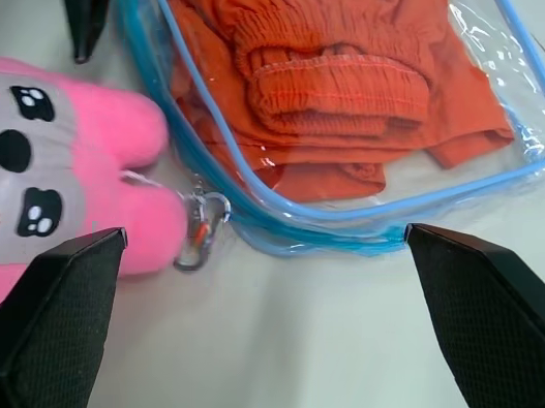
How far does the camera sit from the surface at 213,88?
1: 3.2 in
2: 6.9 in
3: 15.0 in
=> 2
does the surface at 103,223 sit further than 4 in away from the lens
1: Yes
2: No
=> 1
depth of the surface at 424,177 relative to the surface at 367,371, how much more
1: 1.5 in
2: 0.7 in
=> 1
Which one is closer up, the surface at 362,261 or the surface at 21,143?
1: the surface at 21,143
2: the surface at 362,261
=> 1
